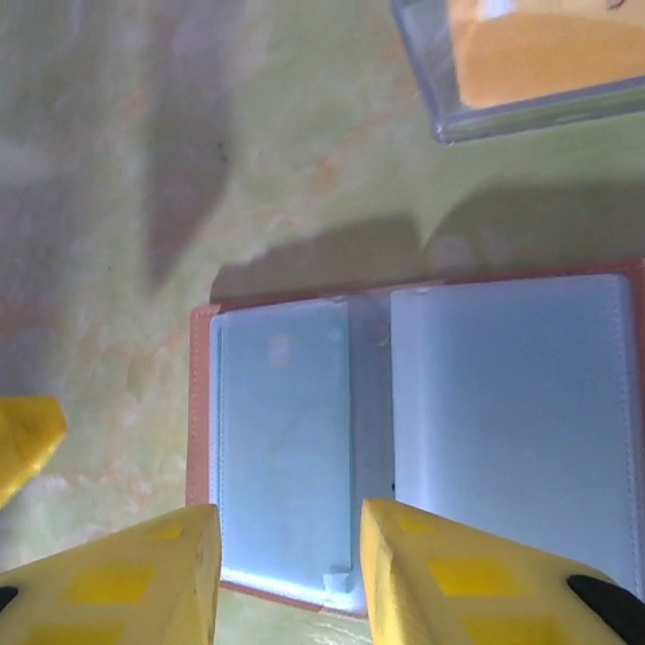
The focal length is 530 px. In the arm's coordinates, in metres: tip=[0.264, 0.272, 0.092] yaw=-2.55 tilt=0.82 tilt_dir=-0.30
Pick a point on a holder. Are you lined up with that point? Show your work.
Holder: at (452, 417)
Where the gripper would land, going straight down: (423, 483)
Gap right in the picture: about 0.009 m
Gap up in the picture: about 0.018 m
Picture right, in the arm's axes = (cos(yaw), sin(yaw)) = (cos(-2.55), sin(-2.55)) = (-0.830, -0.558)
Picture up, in the arm's axes = (-sin(yaw), cos(yaw)) = (0.558, -0.830)
Move = gap right * picture right + gap up * picture up = 0.009 * (-0.830, -0.558) + 0.018 * (0.558, -0.830) = (0.003, -0.020) m
Goal = tip + move = (0.264, 0.272) + (0.003, -0.020) = (0.267, 0.252) m
Length of the move = sqrt(0.003^2 + (-0.020)^2) = 0.02022 m
Lined up (within 0.02 m)? 0.02022 >= 0.02, so no
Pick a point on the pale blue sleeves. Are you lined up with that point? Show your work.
Pale blue sleeves: at (284, 432)
Where the gripper would land, going straight down: (423, 483)
Gap right in the picture: about -0.046 m
Gap up in the picture: about 0.014 m
Picture right, in the arm's axes = (cos(yaw), sin(yaw)) = (cos(-2.55), sin(-2.55)) = (-0.830, -0.558)
Picture up, in the arm's axes = (-sin(yaw), cos(yaw)) = (0.558, -0.830)
Move = gap right * picture right + gap up * picture up = -0.046 * (-0.830, -0.558) + 0.014 * (0.558, -0.830) = (0.046, 0.014) m
Goal = tip + move = (0.264, 0.272) + (0.046, 0.014) = (0.310, 0.286) m
Length of the move = sqrt(0.046^2 + 0.014^2) = 0.048 m
Lined up (within 0.02 m)? 0.048 >= 0.02, so no
